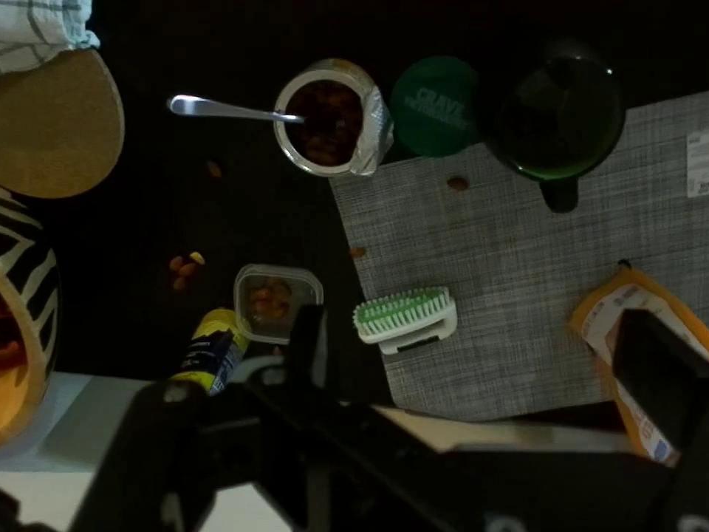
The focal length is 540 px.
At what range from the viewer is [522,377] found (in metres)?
0.610

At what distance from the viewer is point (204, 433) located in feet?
0.347

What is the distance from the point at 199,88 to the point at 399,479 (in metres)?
0.476

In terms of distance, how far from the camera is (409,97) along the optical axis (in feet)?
1.553

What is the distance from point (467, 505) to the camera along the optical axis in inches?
2.81

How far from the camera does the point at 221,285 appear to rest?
0.590 metres

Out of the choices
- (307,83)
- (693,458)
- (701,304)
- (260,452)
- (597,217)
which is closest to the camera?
(693,458)

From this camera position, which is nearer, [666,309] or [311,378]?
[311,378]

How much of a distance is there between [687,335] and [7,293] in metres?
0.540

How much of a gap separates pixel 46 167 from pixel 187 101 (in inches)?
8.83

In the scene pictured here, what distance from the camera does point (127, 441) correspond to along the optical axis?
9.5 centimetres

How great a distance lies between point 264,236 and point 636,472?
49.2cm

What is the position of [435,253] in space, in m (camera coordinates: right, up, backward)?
(0.082, 0.013, -0.548)

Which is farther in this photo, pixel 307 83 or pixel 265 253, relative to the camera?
pixel 265 253

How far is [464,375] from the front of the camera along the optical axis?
24.20 inches

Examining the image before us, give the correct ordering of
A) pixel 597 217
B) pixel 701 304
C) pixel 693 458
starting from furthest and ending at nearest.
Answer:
1. pixel 701 304
2. pixel 597 217
3. pixel 693 458

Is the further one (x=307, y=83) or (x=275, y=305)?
(x=275, y=305)

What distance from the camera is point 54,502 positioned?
1.786 ft

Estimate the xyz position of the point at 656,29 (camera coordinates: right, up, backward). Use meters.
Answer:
(0.244, 0.191, -0.434)

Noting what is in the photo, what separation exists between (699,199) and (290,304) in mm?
414

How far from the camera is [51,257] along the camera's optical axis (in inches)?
20.56

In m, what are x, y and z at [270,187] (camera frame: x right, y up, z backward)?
(-0.082, 0.077, -0.531)

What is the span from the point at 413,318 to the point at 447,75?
0.232 metres
